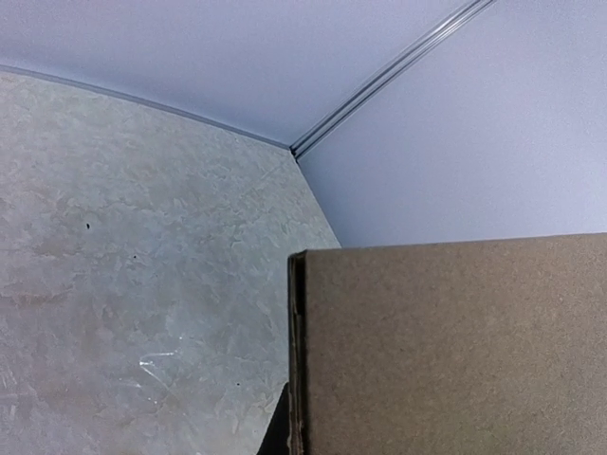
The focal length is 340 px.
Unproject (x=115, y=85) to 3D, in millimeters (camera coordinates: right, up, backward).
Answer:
(-317, 238, -465)

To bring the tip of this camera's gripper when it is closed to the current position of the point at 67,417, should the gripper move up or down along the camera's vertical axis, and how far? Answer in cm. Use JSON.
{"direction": "down", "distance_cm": 10.5}

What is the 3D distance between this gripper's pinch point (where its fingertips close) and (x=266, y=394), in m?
0.31

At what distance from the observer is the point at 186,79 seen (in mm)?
534

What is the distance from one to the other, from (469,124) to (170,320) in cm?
67.9

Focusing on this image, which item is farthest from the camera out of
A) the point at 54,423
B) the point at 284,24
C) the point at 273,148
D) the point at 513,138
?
the point at 273,148

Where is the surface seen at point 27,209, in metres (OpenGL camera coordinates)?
(-0.282, 0.018, -0.258)

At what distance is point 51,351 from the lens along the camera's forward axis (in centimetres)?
21.6

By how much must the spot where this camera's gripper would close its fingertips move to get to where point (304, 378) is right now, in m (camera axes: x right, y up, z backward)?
(-0.001, 0.024, 0.040)

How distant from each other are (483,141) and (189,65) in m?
0.60

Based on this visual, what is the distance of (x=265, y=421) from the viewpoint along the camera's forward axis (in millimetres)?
342

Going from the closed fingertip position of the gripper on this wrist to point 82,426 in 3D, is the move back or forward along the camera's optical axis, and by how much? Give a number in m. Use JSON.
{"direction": "forward", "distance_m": 0.106}

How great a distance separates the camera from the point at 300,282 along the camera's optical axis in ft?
0.21

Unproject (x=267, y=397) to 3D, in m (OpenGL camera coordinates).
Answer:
(-0.044, -0.204, -0.366)

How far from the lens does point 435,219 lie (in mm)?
692

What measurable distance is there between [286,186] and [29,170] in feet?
1.66

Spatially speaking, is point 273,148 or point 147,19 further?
point 273,148

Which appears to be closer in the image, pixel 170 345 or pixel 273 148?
pixel 170 345

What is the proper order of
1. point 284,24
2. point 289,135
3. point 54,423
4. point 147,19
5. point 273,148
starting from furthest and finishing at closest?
point 289,135, point 273,148, point 284,24, point 147,19, point 54,423

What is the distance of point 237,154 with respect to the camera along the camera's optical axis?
0.63 metres

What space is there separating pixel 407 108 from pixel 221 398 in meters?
0.71

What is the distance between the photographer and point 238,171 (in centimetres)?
60.0

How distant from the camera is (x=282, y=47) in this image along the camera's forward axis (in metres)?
0.57

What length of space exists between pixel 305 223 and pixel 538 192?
48.8 cm

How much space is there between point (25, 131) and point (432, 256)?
1.449 ft

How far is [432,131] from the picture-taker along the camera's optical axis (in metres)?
0.70

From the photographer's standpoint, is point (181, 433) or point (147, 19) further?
point (147, 19)
